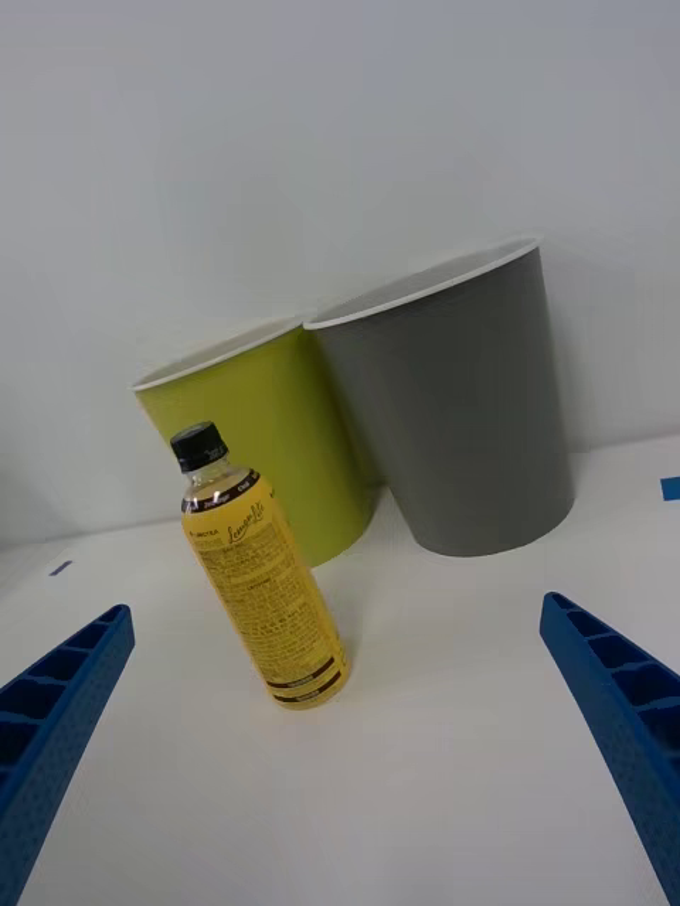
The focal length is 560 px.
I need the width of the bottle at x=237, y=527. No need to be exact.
6 centimeters
